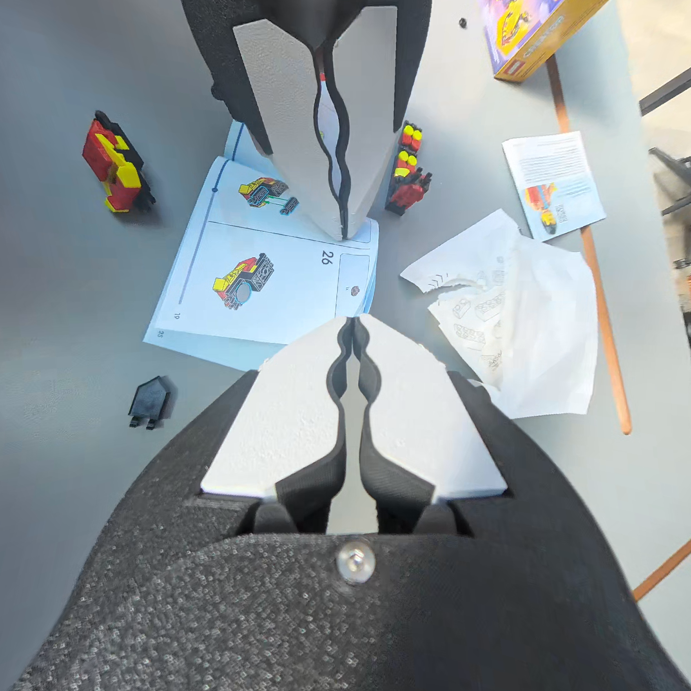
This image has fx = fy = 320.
Between the surface at (x=419, y=301) and the surface at (x=326, y=205), the nearer to the camera turns out to be the surface at (x=326, y=205).
The estimated depth of the surface at (x=167, y=422) from the camera is 18.7 cm.
In the comparison between the surface at (x=1, y=560) and the surface at (x=555, y=385), the closer to the camera is the surface at (x=1, y=560).
In camera coordinates, the surface at (x=87, y=317) has a depth of 17.7 cm.
The estimated depth of the surface at (x=337, y=214) from the camera is 16.3 cm.
